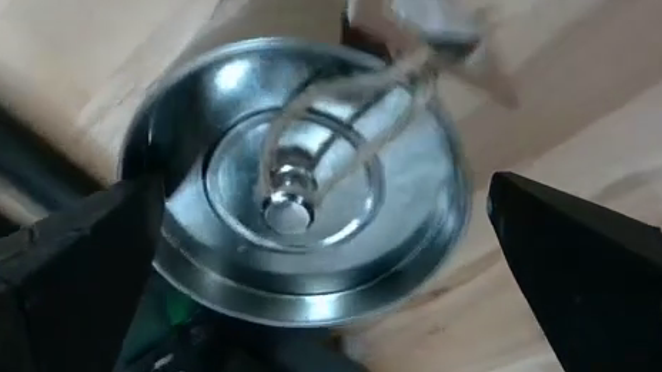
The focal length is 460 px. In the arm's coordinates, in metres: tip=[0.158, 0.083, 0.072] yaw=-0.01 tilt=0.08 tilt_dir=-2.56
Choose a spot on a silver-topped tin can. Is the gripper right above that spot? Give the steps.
Silver-topped tin can: pixel (297, 203)
Going straight down, the gripper lands at: (328, 201)
Gap right in the picture ≈ -0.007 m
Gap up in the picture ≈ 0.006 m
Picture right, in the arm's axes = (cos(yaw), sin(yaw)) = (cos(-0.01), sin(-0.01)) = (1.000, -0.010)
Picture up, in the arm's axes = (-sin(yaw), cos(yaw)) = (0.010, 1.000)
Move = gap right × picture right + gap up × picture up = -0.007 × (1.000, -0.010) + 0.006 × (0.010, 1.000) = (-0.007, 0.006) m
New position = tip + move = (0.158, 0.083) + (-0.007, 0.006) = (0.151, 0.089) m
Length of the move = √((-0.007)² + 0.006²) = 0.009 m
Lined up (within 0.02 m)? 0.009 < 0.02, so yes
